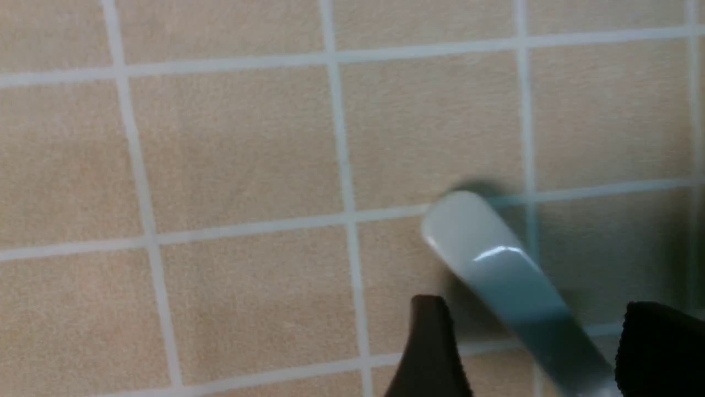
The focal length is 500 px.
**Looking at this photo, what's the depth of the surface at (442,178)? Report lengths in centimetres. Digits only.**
12.4

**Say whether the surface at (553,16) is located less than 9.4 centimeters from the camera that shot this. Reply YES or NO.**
NO.

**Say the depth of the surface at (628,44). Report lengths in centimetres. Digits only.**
12.4

